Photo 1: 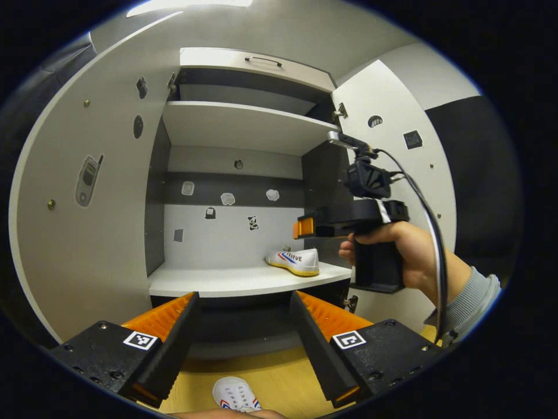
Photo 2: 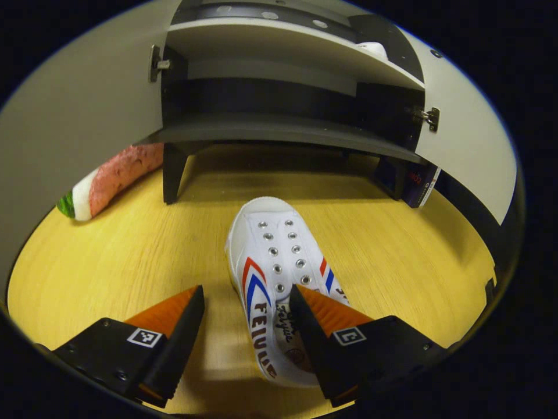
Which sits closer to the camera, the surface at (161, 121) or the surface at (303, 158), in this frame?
surface at (161, 121)

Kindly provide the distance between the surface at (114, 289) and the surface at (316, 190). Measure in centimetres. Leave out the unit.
34.5

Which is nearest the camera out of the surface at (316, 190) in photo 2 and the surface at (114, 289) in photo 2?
surface at (114, 289) in photo 2

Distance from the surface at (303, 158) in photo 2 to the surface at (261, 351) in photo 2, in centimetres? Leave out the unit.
44.7

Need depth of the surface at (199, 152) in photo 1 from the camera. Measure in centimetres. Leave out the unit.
52.3

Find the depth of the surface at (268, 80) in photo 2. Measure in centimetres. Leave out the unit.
34.2

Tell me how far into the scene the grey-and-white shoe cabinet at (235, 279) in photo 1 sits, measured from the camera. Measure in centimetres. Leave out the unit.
37.9

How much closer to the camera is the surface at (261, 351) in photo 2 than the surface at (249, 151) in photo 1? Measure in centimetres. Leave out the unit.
50.8

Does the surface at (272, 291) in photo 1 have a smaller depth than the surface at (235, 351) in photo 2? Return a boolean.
false

